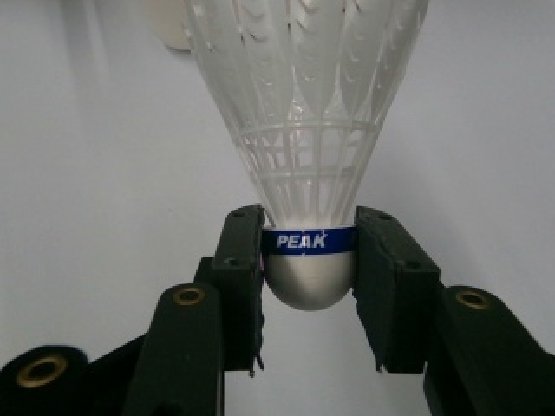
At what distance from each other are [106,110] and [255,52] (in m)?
0.249

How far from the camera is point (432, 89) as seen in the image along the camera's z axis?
291 millimetres

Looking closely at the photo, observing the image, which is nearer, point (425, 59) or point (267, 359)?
point (267, 359)

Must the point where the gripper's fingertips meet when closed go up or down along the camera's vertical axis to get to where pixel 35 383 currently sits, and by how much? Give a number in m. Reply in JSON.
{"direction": "down", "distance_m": 0.018}

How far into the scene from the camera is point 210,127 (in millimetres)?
277

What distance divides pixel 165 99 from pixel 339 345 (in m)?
0.215

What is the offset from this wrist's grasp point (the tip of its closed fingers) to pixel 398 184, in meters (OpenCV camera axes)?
(0.075, -0.022, 0.145)

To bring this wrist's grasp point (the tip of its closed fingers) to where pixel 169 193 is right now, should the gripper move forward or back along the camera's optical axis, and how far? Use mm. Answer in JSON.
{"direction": "forward", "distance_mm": 143}

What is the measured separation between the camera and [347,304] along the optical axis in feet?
0.736

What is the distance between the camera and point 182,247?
24.0cm

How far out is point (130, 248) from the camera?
0.788 ft

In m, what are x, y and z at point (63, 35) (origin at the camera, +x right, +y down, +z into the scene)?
(-0.183, -0.148, 0.316)

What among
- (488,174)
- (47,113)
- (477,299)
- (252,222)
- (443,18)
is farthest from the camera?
(443,18)

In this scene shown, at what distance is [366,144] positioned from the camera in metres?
0.086

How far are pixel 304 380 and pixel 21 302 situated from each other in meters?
0.178

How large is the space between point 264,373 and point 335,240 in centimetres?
15.0

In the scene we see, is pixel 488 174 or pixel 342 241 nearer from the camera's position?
pixel 342 241

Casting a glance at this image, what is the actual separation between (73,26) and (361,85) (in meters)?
0.337

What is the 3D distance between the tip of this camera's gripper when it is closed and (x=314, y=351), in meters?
0.127

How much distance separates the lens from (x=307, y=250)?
0.086 m

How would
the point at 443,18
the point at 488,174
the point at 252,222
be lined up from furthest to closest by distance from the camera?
the point at 443,18 → the point at 488,174 → the point at 252,222

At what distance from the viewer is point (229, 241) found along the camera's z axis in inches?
3.29

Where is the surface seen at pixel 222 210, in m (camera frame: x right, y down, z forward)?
(-0.036, 0.002, 0.250)

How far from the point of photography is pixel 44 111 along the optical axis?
0.285 meters

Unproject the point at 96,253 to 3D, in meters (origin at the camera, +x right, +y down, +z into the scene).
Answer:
(-0.117, 0.030, 0.239)

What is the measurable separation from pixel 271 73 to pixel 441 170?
21.8 cm

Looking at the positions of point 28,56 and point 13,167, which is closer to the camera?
point 13,167
